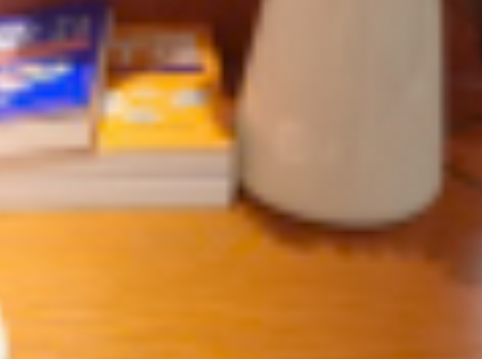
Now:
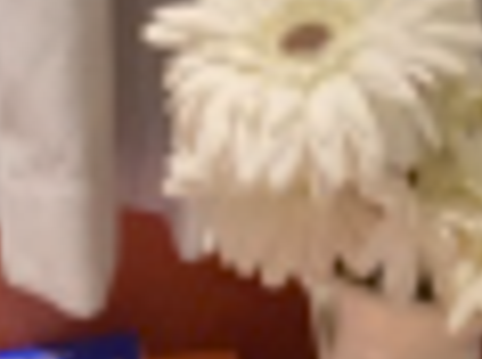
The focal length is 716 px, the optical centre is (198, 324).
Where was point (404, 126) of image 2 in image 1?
out of view
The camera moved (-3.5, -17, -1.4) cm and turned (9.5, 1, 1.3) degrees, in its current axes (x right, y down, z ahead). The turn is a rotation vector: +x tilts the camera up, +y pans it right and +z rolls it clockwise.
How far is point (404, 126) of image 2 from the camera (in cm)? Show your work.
In image 1: out of view, so can't triangulate
Depth ≈ 21.5 cm
